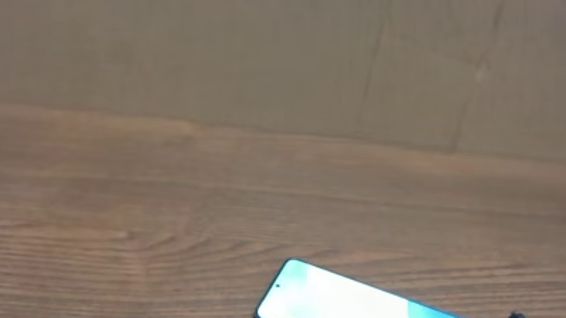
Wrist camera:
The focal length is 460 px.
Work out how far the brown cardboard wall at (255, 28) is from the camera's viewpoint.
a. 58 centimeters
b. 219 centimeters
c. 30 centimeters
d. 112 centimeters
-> a. 58 centimeters
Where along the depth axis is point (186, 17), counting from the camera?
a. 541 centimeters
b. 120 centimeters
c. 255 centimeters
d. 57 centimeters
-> d. 57 centimeters
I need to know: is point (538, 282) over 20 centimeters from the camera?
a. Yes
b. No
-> a. Yes
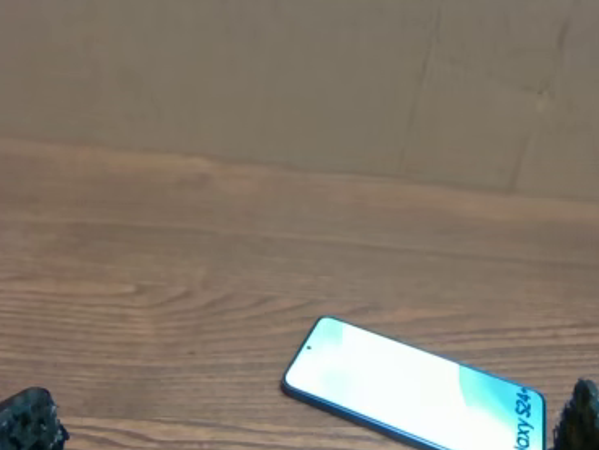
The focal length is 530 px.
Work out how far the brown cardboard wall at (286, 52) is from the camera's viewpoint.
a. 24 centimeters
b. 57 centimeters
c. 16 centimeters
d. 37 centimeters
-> b. 57 centimeters
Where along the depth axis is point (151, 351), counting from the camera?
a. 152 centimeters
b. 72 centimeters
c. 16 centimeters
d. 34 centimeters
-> d. 34 centimeters
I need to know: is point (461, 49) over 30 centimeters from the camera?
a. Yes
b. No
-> a. Yes
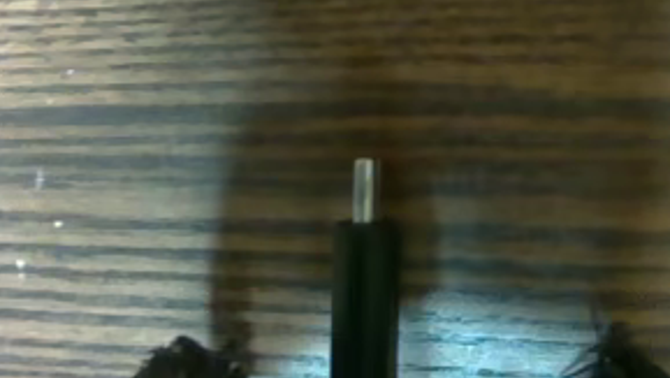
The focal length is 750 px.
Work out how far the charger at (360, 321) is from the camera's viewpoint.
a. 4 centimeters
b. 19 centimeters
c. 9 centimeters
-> c. 9 centimeters
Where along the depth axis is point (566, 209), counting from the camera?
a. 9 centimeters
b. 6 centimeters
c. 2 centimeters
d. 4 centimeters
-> a. 9 centimeters
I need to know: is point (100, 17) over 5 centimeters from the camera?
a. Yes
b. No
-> a. Yes
